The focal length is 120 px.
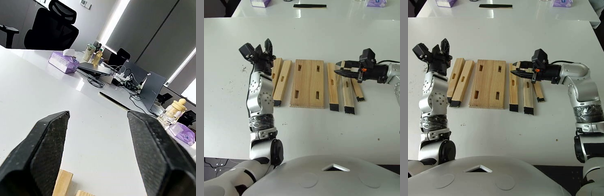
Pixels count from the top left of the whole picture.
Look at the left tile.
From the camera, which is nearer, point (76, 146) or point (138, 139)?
point (138, 139)

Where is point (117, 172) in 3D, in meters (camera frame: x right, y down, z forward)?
(0.040, 0.151, 0.243)

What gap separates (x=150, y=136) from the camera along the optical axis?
62 mm

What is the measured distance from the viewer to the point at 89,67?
0.865 metres

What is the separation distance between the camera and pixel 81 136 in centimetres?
27.5

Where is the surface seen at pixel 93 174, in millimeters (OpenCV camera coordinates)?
(-8, 135, 209)

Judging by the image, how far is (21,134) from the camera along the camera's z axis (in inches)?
7.93

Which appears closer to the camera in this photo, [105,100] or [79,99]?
[79,99]

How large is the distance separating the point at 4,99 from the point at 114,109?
1.283 feet

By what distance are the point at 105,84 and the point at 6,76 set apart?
0.611 meters

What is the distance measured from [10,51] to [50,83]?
193 millimetres

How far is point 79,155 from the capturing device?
0.226 m

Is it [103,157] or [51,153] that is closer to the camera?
[51,153]

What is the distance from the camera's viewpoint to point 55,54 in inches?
22.62

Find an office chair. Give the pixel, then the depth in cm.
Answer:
(52, 28), 148.8 cm

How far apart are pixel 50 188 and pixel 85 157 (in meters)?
0.181

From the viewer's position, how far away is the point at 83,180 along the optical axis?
19.1cm

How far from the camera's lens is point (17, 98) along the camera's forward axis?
0.881 ft
